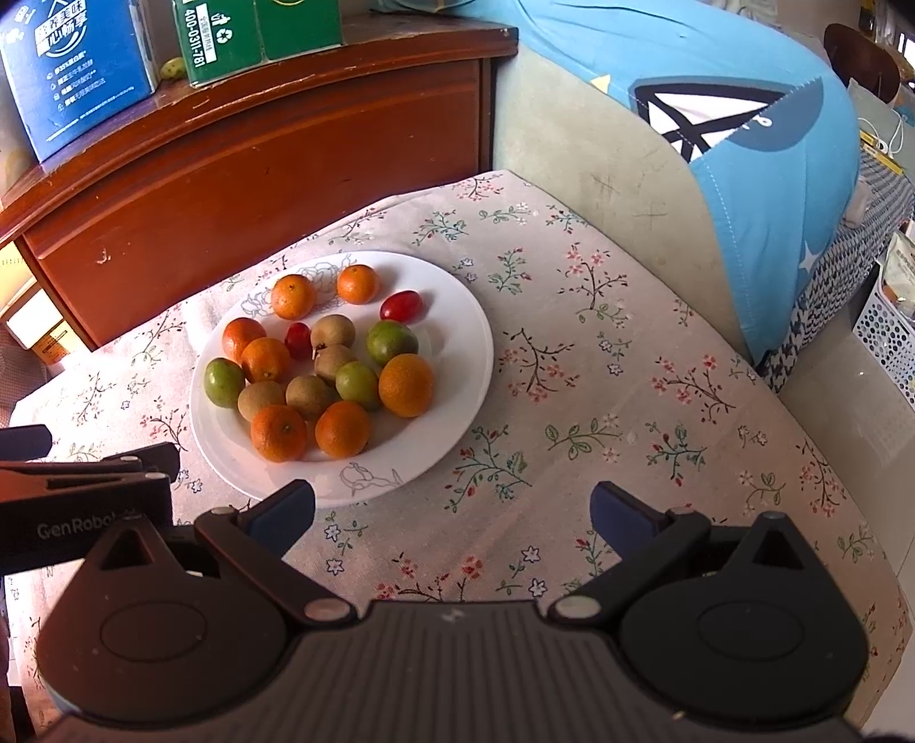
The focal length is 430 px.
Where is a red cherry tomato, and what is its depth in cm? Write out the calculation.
Location: (405, 305)
Edge pixels: (383, 302), (422, 309)
Size in pixels = √((422 − 383)² + (309 − 302)²) = 40 px
Physical size ≈ 2.6 cm
Depth = focal length × physical size ÷ size in pixels = 430 × 2.6 ÷ 40 = 27.9 cm
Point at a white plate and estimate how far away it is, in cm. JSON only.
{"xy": [452, 331], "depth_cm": 27.3}
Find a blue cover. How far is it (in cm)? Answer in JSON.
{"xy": [776, 184], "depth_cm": 17.1}
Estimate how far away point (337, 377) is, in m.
0.23
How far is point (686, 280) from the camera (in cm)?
27.3
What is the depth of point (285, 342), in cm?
26.9
